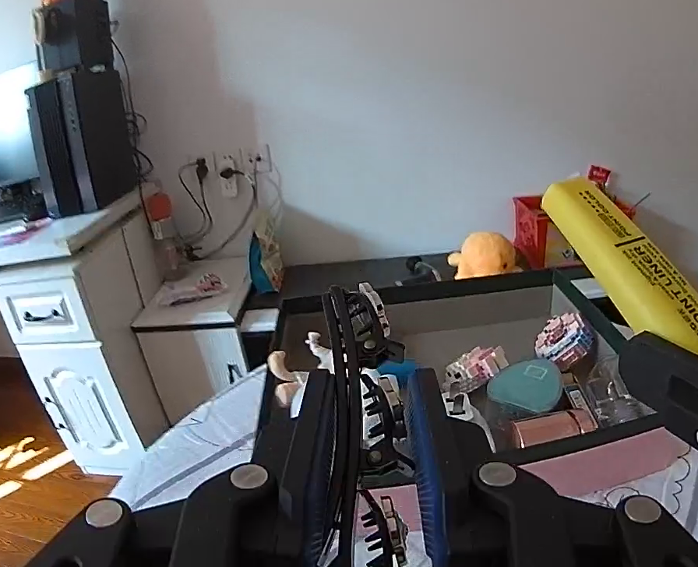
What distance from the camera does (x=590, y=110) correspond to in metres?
1.304

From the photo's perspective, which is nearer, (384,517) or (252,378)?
(384,517)

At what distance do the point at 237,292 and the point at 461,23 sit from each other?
99.8 centimetres

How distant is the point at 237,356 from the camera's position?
1207 mm

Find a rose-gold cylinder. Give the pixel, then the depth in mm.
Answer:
(554, 427), 272 mm

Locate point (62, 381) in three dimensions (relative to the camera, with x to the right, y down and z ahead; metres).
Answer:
(-0.752, 0.264, 1.082)

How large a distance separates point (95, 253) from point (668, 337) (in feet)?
3.833

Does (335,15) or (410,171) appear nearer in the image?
(335,15)

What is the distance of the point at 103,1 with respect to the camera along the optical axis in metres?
1.079

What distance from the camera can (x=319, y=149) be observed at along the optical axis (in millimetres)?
1374

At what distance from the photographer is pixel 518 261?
133.6 cm

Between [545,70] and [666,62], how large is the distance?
0.477m

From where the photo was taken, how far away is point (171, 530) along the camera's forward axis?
71 mm

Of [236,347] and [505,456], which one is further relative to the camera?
[236,347]

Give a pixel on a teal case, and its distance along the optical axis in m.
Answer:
[527,383], 0.335 m

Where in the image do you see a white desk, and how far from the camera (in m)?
[12, 247], 0.948 m

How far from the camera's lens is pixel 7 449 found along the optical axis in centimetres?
131.1

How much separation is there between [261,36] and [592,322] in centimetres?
123.6

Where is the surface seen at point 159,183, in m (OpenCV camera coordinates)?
(-0.598, -0.308, 1.402)

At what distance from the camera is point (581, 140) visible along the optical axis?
1343mm
